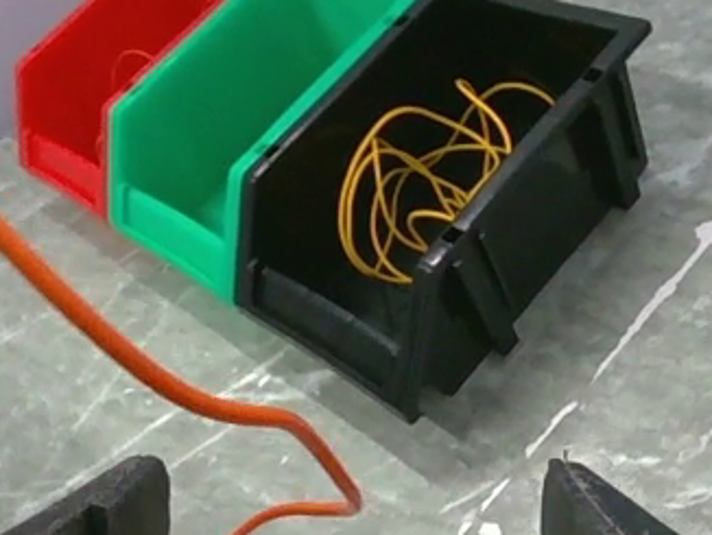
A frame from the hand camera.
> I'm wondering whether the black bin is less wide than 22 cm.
yep
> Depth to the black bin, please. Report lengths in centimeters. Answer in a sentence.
It's roughly 36.1 cm from the lens.
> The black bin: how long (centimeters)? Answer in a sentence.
That's around 18.5 cm.
